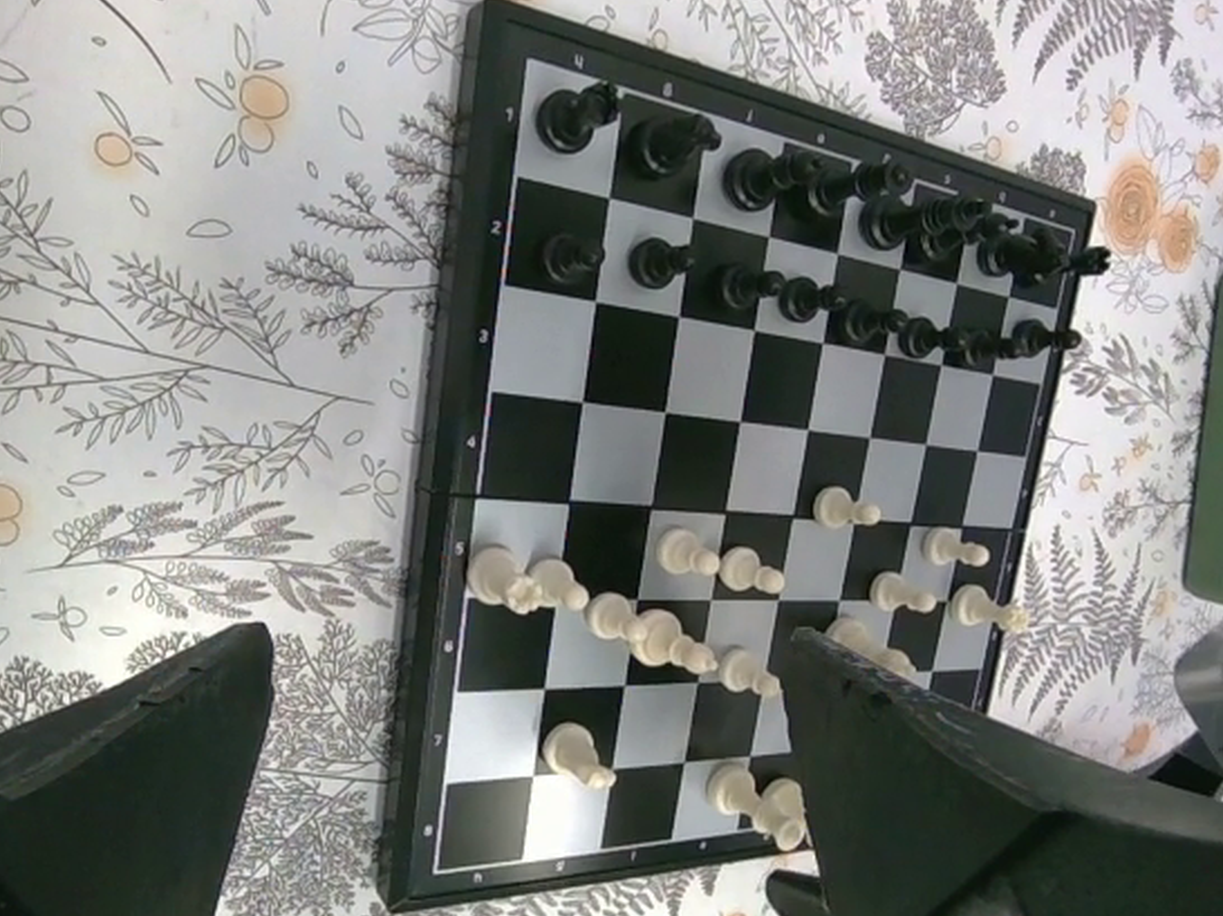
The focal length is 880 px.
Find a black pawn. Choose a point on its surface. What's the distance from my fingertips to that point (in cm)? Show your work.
Where the fingertips would meet: at (520, 646), depth ≈ 14.9 cm
Black pawn: at (655, 260), depth ≈ 27.6 cm
Forward = object depth - fingertip depth = 27.6 - 14.9 = 12.7 cm
Right of the fingertips ≈ 4.1 cm
Down from the fingertips ≈ -10.5 cm
Straight-line distance = sqrt(forward^2 + right^2 + down^2) = sqrt(12.7^2 + 4.1^2 + (-10.5)^2) = 17.0 cm
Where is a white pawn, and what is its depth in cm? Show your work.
Location: (570, 753)
Opposite edges: (556, 729), (591, 786)
Apparent size = sqrt((591 - 556)^2 + (786 - 729)^2) = 67 px
Real size ≈ 2.2 cm
Depth = focal length * real size / apparent size = 880 * 2.2 / 67 = 28.9 cm
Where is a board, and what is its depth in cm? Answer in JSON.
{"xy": [605, 413], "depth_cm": 28.5}
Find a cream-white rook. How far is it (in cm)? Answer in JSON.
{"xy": [973, 608], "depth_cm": 36.9}
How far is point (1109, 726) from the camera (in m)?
0.477
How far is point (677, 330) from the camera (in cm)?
29.0
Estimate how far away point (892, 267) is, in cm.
32.4
